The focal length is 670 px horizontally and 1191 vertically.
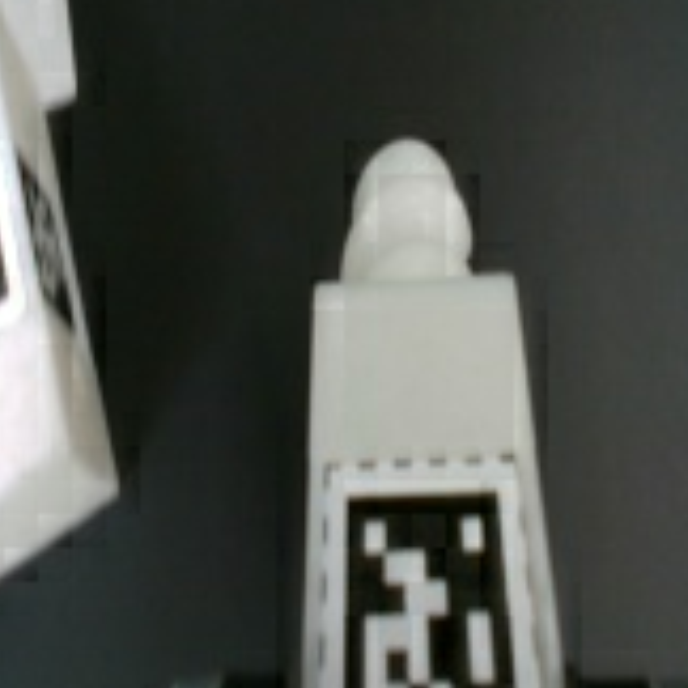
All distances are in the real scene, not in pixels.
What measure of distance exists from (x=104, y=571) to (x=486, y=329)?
100 mm

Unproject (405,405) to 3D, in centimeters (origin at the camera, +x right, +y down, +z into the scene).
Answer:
(0.8, 0.4, 8.5)

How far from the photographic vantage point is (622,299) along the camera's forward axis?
0.163 m

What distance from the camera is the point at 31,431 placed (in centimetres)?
12.5

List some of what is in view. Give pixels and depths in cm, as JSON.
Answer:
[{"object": "white oblong leg", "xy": [422, 499], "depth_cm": 8.1}]

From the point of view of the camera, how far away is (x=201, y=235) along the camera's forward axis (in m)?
0.163

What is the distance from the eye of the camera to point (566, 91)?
171 mm

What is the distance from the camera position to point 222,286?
16.1cm

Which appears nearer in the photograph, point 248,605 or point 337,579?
point 337,579

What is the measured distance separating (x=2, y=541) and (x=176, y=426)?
0.037m

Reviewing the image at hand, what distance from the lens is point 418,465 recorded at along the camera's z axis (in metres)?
0.082

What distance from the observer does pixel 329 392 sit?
8.7cm

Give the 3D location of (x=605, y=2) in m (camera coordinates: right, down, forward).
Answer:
(0.069, -0.051, 0.175)

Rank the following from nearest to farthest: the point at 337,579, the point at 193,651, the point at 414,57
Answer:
the point at 337,579 → the point at 193,651 → the point at 414,57

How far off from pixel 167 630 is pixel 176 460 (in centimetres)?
2.1

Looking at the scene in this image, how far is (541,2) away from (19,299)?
0.129 meters

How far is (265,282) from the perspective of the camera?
16.2 cm

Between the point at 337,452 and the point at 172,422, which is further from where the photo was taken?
the point at 172,422
